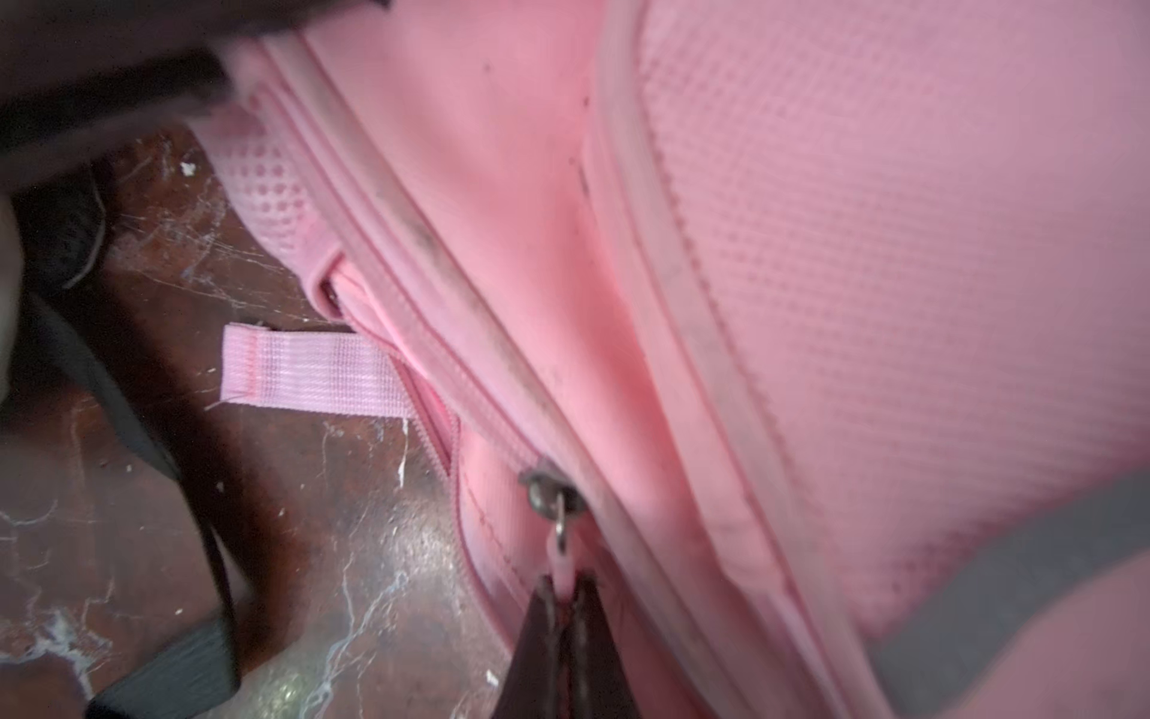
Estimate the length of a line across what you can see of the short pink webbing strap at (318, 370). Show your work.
True size ≈ 2.6 cm
Edges: (315, 411), (322, 332)
Apparent size = √((322 − 315)² + (411 − 332)²) = 79 px
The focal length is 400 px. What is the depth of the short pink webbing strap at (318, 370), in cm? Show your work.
Depth = focal length × true size / apparent size = 400 × 2.6 / 79 = 13.2 cm
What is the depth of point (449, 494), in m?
0.133
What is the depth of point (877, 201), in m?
0.063
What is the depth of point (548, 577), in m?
0.086
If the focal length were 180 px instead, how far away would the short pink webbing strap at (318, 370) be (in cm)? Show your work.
Depth = focal length × true size / apparent size = 180 × 2.6 / 79 = 5.9 cm
